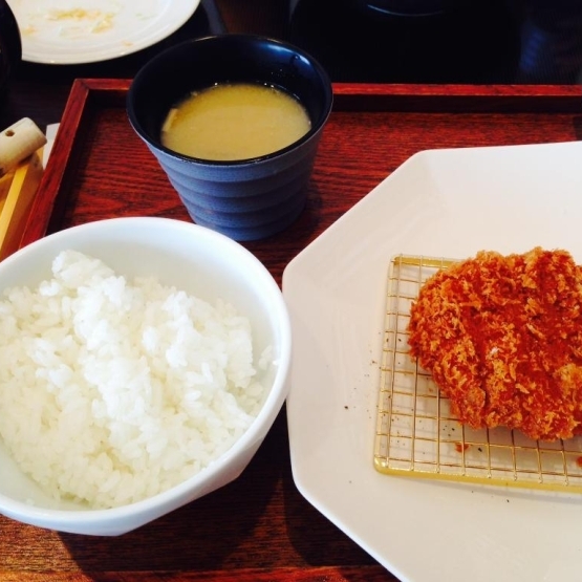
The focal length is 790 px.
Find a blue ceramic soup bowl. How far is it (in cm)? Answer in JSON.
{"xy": [238, 179], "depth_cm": 36.7}
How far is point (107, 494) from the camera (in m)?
0.297
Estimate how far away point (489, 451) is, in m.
0.356
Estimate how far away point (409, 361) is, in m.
0.380
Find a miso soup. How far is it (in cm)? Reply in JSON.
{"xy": [235, 122], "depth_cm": 40.2}
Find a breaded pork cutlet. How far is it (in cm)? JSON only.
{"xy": [579, 346], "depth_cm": 35.4}
